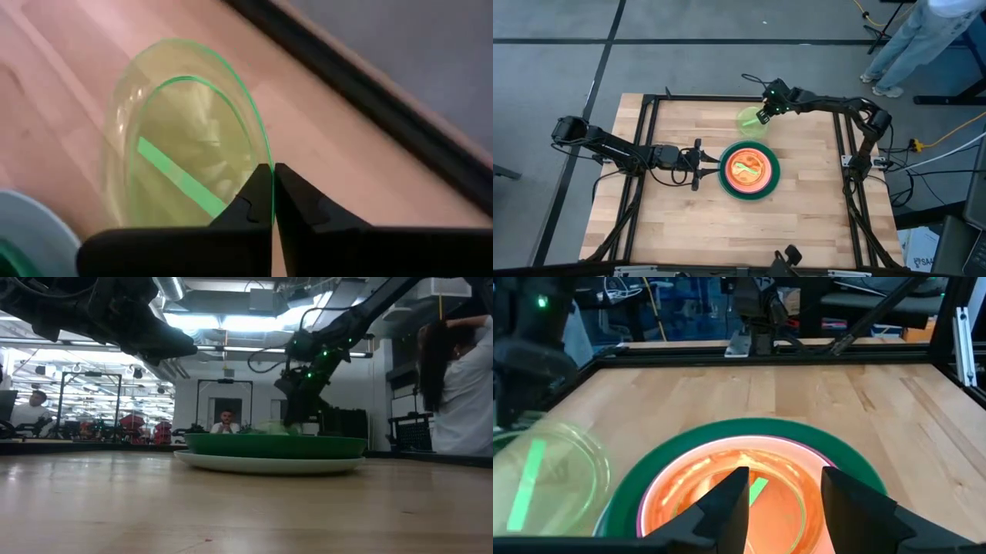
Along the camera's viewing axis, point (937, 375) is 51.6 centimeters out.
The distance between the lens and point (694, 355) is 63.2 centimeters.
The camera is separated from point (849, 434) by 38.4 centimeters.
